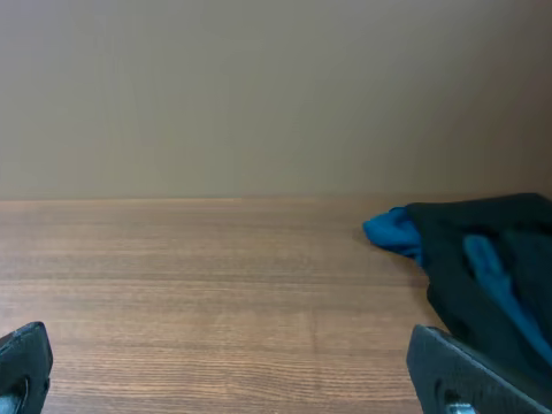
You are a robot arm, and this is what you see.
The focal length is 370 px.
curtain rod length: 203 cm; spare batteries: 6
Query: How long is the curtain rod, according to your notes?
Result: 203 cm
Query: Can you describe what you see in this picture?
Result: A crumpled black and blue cloth lies at the right of a brown wood-grain surface in front of a plain pale wall, with dark gripper fingers at the lower corners.
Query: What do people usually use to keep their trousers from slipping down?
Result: A belt.
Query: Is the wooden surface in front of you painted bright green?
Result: No, it's brown.
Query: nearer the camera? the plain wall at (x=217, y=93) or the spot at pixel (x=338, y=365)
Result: The spot at pixel (x=338, y=365).
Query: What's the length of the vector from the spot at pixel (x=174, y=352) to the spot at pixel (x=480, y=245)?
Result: About 33 cm.
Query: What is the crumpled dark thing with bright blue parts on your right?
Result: A piece of cloth, maybe a garment.
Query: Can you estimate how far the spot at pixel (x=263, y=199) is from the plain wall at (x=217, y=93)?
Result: About 19 cm.
